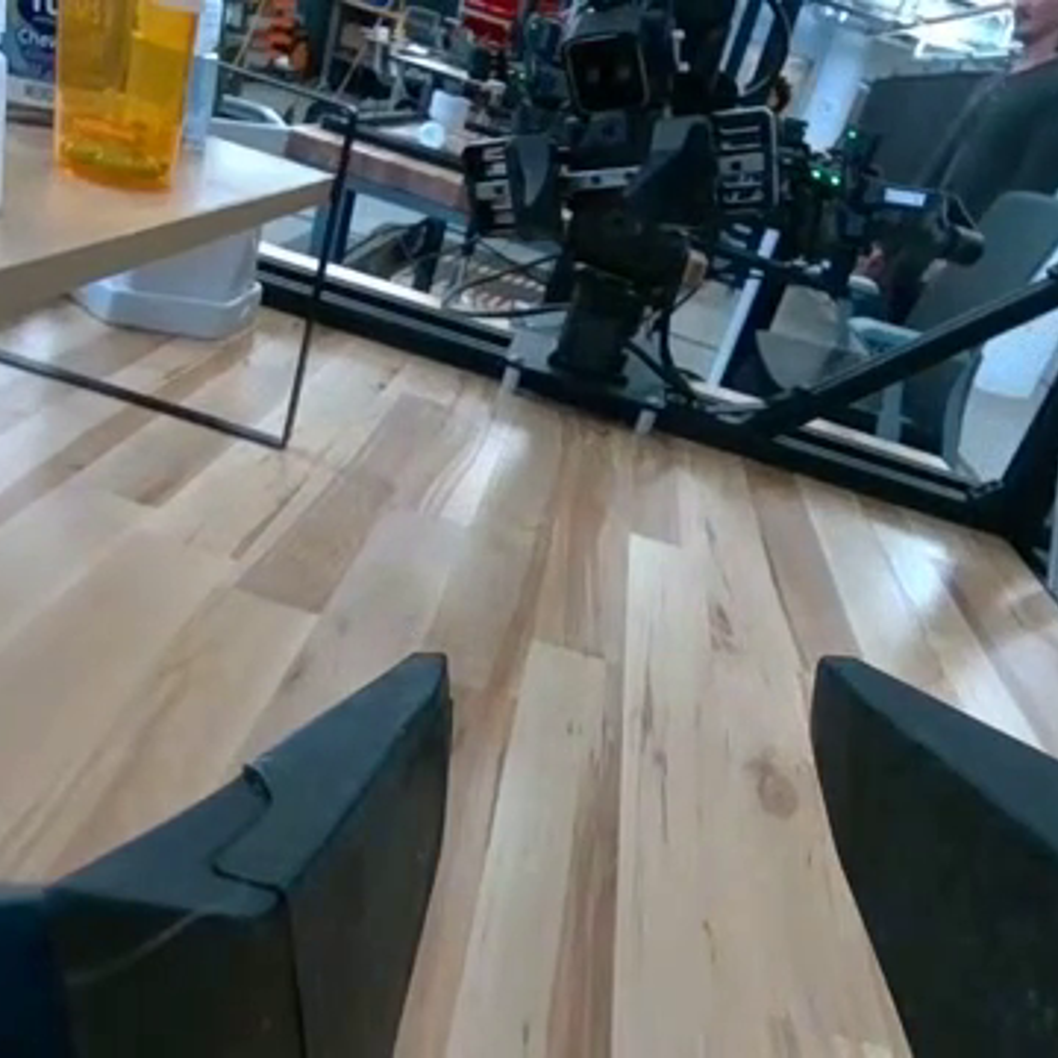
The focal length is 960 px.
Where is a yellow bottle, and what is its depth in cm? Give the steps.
Pixel: (98, 89)
Edges: (57, 94), (183, 94)
Size in pixels = 183 - 57 = 126 px
Real size ≈ 3.9 cm
Distance from the camera = focal length · real size / size in pixels = 960 · 3.9 / 126 = 29.7 cm
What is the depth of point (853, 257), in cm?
54.0
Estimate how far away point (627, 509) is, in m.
0.591
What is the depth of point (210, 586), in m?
0.391
